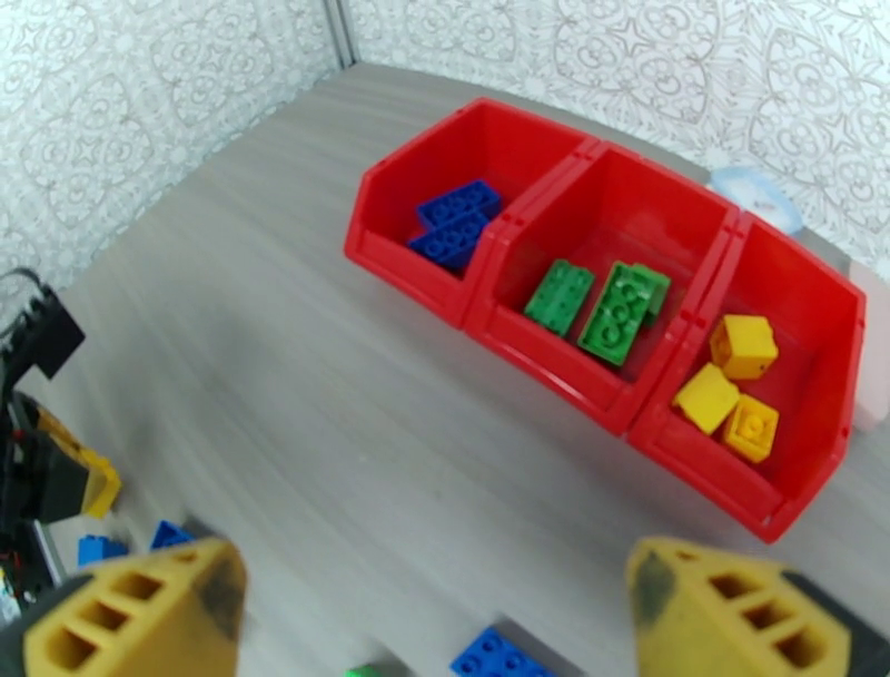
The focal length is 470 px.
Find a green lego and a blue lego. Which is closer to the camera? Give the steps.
Green lego: at (561, 294), depth ≈ 30.9 cm
Blue lego: at (490, 657), depth ≈ 19.7 cm
Comparison: 19.7 < 30.9
Closer to the camera: blue lego
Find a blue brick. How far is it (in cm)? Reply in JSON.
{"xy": [474, 196], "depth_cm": 37.5}
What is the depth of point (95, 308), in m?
0.407
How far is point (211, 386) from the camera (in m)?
0.331
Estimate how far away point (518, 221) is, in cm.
27.4
